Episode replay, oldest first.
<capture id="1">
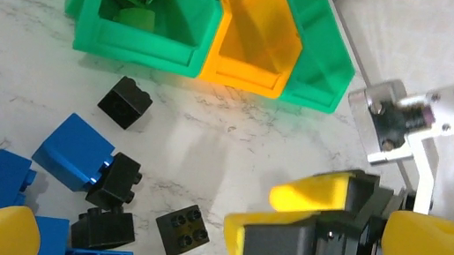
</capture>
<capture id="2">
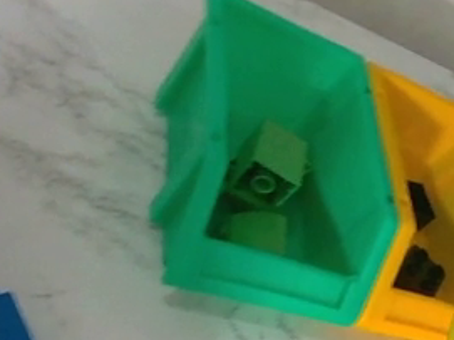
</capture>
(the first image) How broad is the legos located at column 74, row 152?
About 4.1 centimeters.
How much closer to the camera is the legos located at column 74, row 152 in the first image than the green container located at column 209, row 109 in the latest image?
10.8 centimeters.
